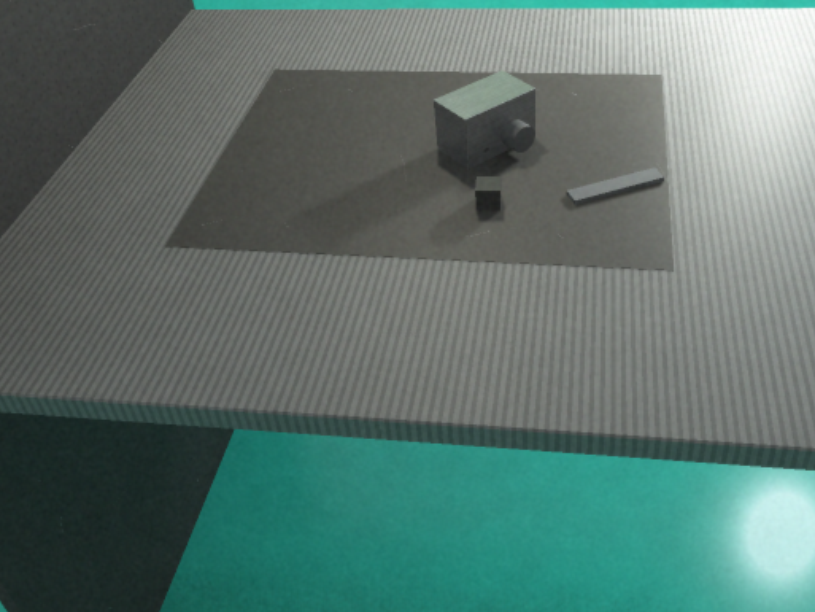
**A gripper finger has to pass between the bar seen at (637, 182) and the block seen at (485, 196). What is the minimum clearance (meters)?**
0.08 m.

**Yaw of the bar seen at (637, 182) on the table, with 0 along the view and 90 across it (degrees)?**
78°.

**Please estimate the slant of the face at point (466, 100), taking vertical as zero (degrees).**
90°.

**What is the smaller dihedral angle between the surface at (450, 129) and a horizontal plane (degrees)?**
90°.

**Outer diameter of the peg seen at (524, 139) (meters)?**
0.04 m.

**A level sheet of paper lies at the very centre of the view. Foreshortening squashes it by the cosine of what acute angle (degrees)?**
48°.

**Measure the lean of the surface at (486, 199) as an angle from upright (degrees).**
1°.

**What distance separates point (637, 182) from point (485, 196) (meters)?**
0.18 m.

